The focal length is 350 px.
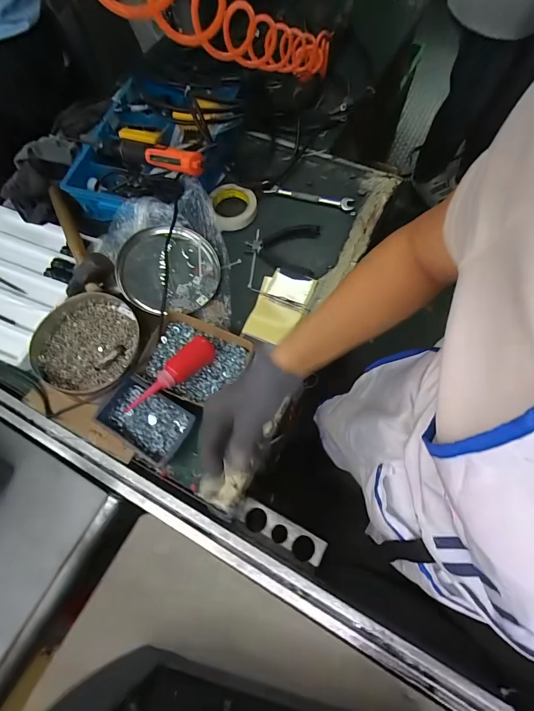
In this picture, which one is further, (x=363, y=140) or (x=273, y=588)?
(x=363, y=140)

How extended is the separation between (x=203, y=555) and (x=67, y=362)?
1.331 feet

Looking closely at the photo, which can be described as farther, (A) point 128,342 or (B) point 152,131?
(B) point 152,131

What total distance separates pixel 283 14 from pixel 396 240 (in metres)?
1.156

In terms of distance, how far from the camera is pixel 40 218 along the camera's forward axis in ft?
2.398

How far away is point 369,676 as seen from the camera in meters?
0.470

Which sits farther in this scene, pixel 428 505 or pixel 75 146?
pixel 75 146

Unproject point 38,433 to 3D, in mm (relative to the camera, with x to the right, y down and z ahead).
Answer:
(-412, 140, 630)

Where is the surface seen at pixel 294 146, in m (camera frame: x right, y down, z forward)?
(0.065, -0.498, 0.833)

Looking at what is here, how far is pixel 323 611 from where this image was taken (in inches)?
20.00

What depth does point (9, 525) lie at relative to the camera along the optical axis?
1.925 feet

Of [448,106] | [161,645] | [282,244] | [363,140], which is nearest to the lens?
[161,645]

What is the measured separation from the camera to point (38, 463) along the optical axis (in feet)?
2.051

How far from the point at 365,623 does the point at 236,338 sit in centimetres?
46.9

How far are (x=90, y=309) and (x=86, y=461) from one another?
279mm

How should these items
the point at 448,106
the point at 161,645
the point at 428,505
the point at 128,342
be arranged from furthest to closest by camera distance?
the point at 448,106 → the point at 128,342 → the point at 161,645 → the point at 428,505

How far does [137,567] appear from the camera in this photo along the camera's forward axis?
1.767 ft

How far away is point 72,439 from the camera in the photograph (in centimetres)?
62.0

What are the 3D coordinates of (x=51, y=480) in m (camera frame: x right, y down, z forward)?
(-0.378, 0.220, 0.615)

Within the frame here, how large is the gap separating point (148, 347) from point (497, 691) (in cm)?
69.3

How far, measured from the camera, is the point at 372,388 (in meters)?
0.475

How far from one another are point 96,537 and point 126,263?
48.4cm

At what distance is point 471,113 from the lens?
4.165 feet
